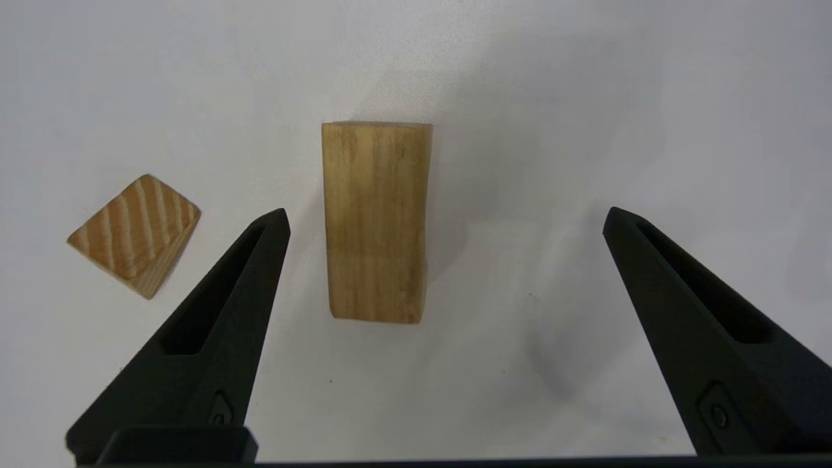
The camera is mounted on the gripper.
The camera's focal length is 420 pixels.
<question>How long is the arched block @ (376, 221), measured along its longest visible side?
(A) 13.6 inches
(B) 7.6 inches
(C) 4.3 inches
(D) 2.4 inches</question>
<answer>(D) 2.4 inches</answer>
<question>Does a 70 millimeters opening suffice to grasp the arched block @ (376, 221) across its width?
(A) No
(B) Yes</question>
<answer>(B) Yes</answer>
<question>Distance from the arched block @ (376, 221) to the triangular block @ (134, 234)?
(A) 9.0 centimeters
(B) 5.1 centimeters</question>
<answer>(A) 9.0 centimeters</answer>
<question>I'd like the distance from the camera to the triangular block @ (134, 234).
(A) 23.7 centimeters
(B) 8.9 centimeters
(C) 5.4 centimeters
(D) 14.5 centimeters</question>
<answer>(D) 14.5 centimeters</answer>
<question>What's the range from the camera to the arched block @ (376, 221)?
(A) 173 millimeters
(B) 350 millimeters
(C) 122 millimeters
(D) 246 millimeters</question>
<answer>(C) 122 millimeters</answer>
